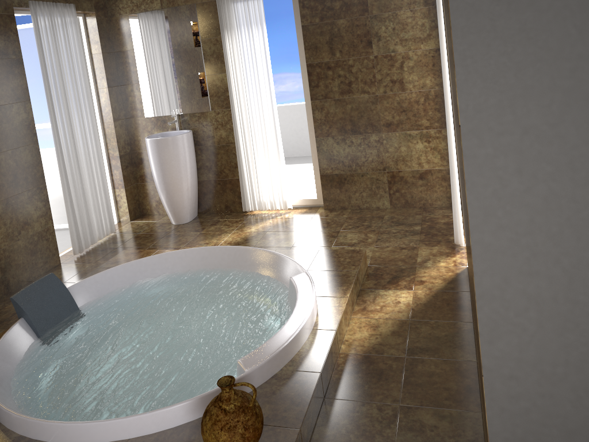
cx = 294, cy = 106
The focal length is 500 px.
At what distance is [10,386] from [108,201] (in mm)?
2457

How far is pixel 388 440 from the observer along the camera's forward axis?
1.95 metres

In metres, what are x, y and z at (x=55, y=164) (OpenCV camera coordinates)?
(-2.54, 0.61, 5.27)

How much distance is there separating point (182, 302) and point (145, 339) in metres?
0.41

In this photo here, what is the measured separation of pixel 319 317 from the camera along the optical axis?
2678 millimetres

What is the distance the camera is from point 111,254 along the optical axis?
14.3 ft

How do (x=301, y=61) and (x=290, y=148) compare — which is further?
(x=290, y=148)

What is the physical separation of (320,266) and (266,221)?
1.48 m

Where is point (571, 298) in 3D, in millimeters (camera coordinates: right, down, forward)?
(361, 251, 648)

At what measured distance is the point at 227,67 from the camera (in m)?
4.86

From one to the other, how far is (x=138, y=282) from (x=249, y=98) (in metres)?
1.99

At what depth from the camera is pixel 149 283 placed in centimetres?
346

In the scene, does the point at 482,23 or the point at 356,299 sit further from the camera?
the point at 356,299

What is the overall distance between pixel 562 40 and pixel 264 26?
4.21 m

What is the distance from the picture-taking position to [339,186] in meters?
4.74

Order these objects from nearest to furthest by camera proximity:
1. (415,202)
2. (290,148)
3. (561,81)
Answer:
(561,81), (415,202), (290,148)

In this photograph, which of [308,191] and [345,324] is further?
[308,191]

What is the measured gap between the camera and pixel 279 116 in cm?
757

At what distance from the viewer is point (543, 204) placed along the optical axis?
2.11 ft

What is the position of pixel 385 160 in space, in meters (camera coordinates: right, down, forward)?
(0.83, 0.49, 4.58)

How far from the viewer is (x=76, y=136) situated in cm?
454

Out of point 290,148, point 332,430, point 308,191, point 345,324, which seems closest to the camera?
point 332,430

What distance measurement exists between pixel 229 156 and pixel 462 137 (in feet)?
14.7
